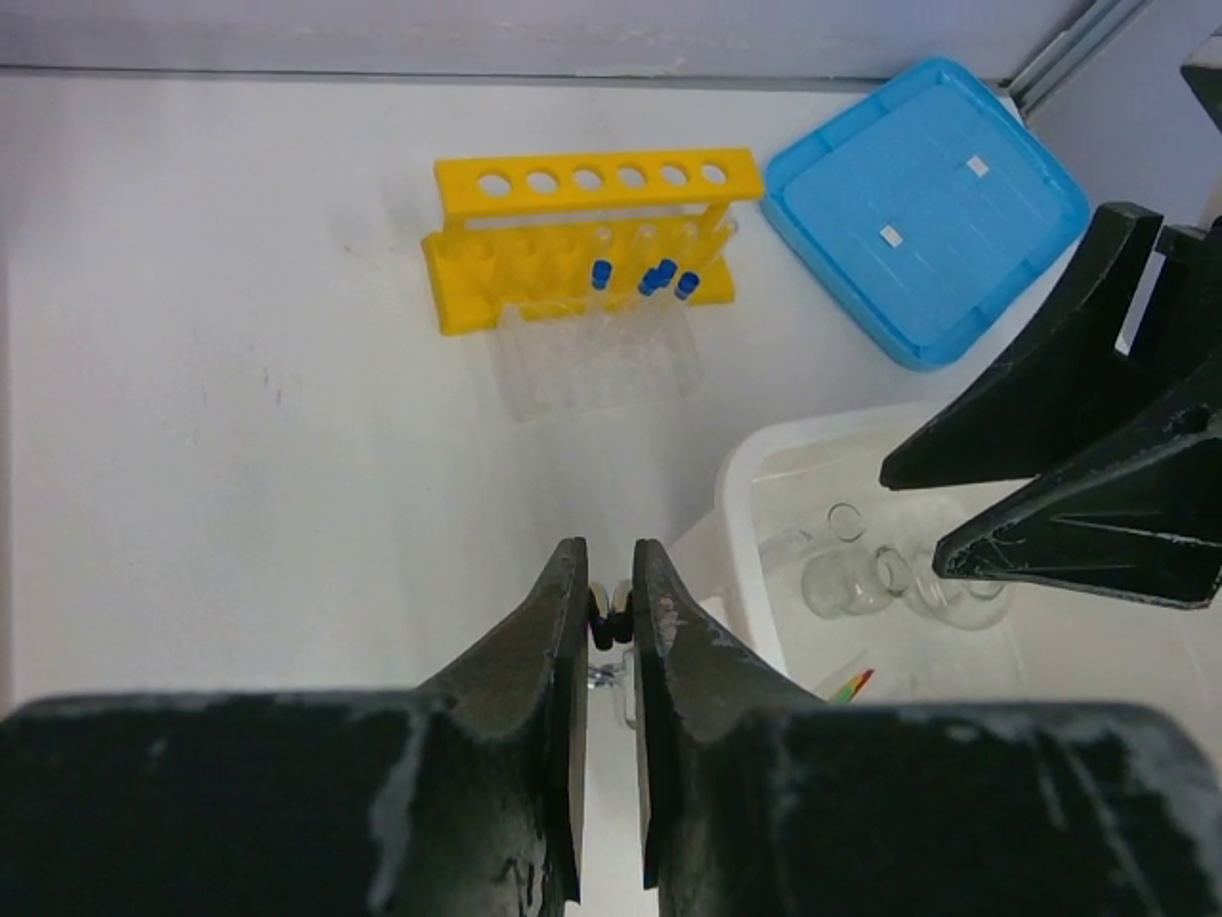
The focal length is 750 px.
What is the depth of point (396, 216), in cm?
54.6
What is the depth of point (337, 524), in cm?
46.4
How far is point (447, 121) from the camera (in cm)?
58.7
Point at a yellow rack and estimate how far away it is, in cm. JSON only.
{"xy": [524, 234], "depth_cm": 55.4}
